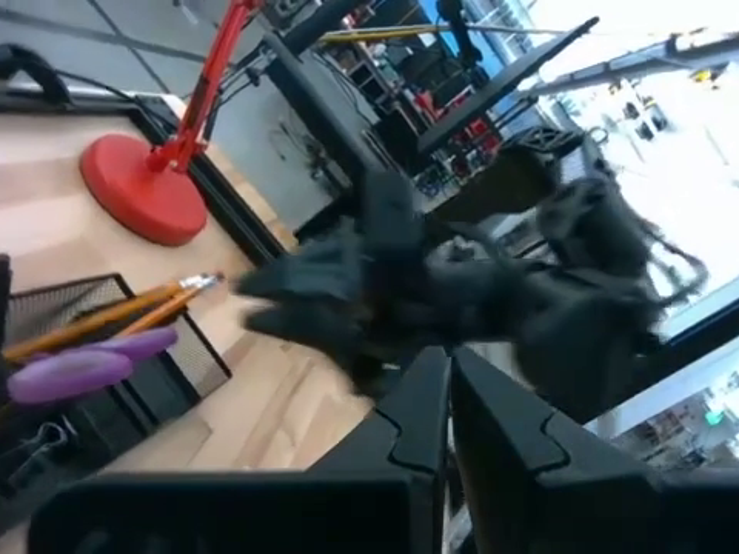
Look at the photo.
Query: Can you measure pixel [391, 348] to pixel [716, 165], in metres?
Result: 4.062 m
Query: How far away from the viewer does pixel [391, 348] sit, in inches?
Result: 12.6 in
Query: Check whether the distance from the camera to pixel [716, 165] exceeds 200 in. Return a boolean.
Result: False
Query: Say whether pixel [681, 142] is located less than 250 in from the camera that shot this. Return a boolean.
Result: True
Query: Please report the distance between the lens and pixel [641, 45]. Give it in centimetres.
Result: 320.8 cm
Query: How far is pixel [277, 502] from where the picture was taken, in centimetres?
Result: 3.5 cm
